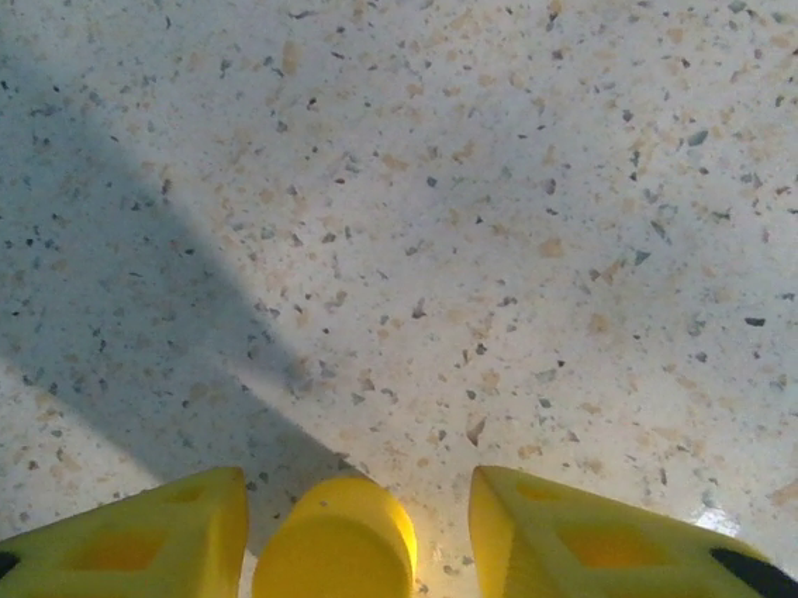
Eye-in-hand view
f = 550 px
Camera-to-small yellow cylinder at x=337, y=562 range (centimeters)? Answer in a sentence.
Answer:
It's roughly 8.2cm from the lens.
Work out how far left or right the small yellow cylinder at x=337, y=562 is from the claw. (in centimeters) Answer in a sentence.
Answer:
I'd say 0.3cm to the left.
